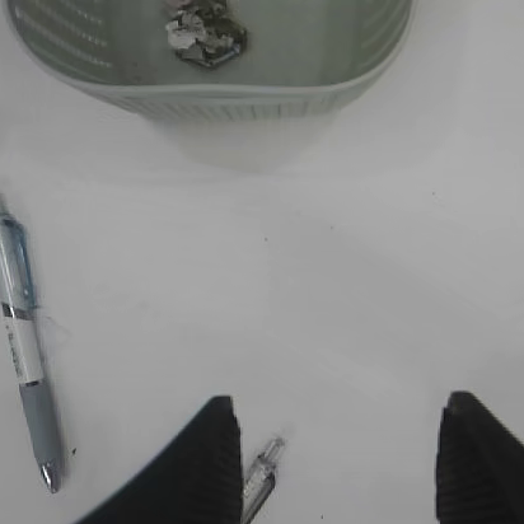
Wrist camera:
Question: If horizontal pixel positions are counted from the image's right edge, is the blue-grey pen near 3,232's value larger or smaller than the gripper's?
Options: larger | smaller
Answer: larger

Question: Suppose a toy car drives from the blue-grey pen near 3,232 straight to the photo's right side. Does it have to cross the middle of the photo?
Options: yes | no
Answer: yes

